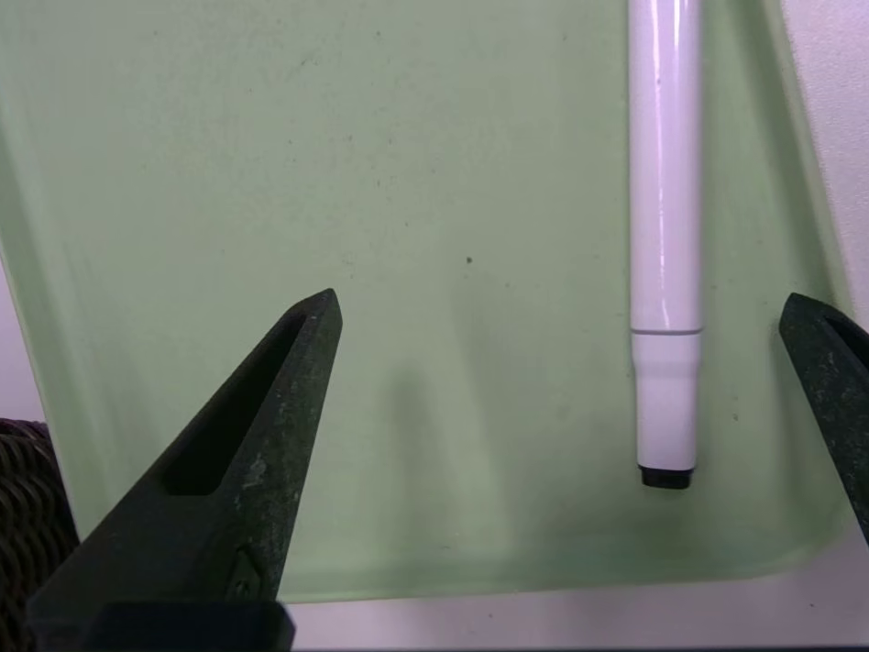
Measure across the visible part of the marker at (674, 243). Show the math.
Physical size ≈ 1.5 cm
Edges: (631, 244), (700, 243)
Apparent size = sqrt((700 - 631)^2 + (244 - 243)^2) = 69 px
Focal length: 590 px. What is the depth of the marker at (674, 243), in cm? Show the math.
Distance from the camera = focal length * physical size / apparent size = 590 * 1.5 / 69 = 12.8 cm
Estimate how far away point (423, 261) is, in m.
0.166
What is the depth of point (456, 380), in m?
0.167
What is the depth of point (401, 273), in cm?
16.9
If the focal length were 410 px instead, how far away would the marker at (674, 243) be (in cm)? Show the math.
Distance from the camera = focal length * physical size / apparent size = 410 * 1.5 / 69 = 8.9 cm
